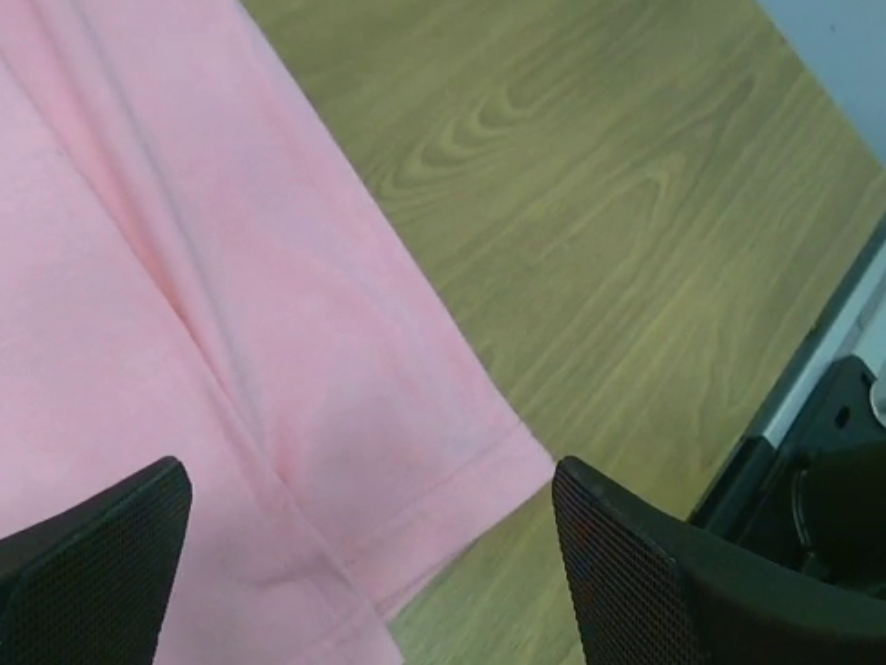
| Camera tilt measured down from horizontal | 54° |
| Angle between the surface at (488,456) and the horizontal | 38° |
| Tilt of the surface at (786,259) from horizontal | 0° |
